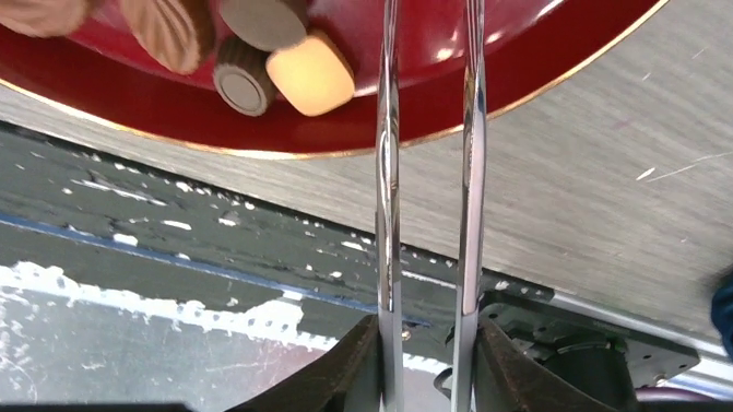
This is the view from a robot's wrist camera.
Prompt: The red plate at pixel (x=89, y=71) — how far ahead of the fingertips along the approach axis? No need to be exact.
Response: Measured along the approach axis, the fingertips are short of the red plate by 8 centimetres.

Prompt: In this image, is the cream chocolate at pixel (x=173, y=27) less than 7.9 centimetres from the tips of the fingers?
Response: No

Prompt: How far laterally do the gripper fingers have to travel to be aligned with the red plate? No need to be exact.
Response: The lateral shift required before the jaws line up with the red plate is 12 centimetres to the left.

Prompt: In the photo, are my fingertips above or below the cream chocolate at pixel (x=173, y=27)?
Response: In the photo, the fingertips are below the cream chocolate at pixel (x=173, y=27).

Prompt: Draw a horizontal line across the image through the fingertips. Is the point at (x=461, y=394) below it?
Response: Yes.

